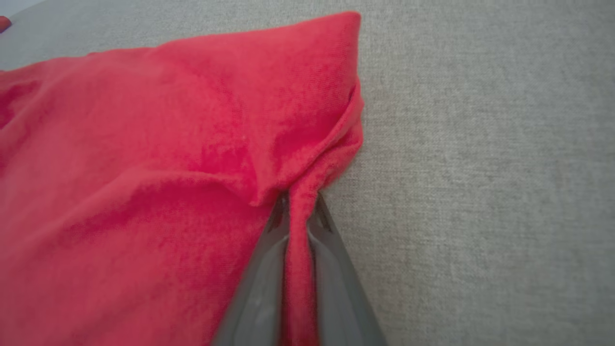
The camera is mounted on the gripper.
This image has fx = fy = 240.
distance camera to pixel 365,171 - 10 cm.
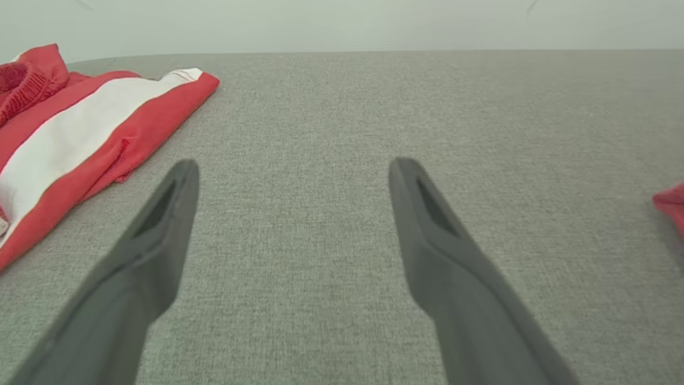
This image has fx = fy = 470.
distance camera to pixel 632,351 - 20 cm.
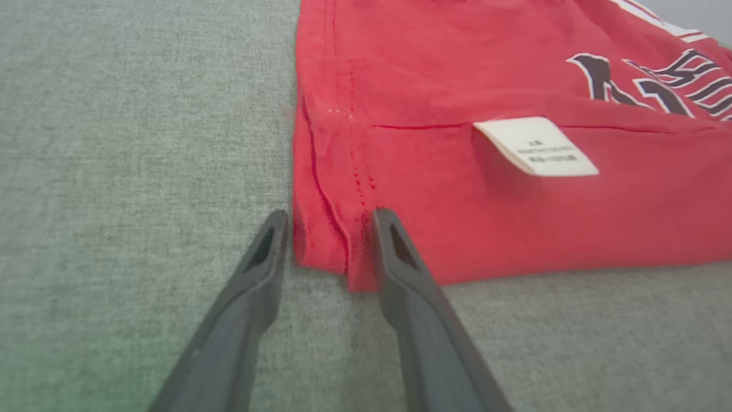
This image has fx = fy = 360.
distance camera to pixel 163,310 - 8 cm.
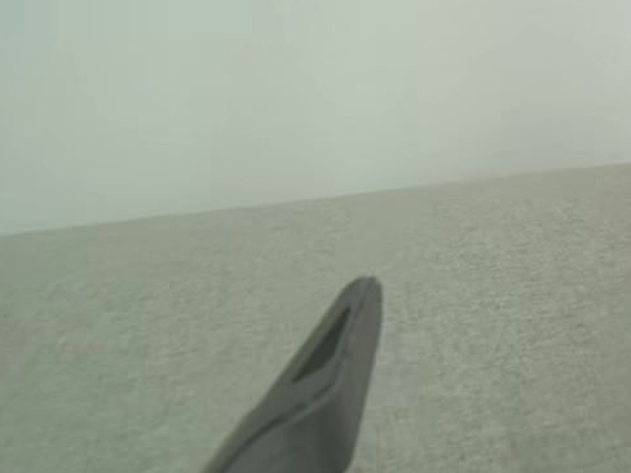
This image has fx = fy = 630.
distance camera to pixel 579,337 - 18 cm.
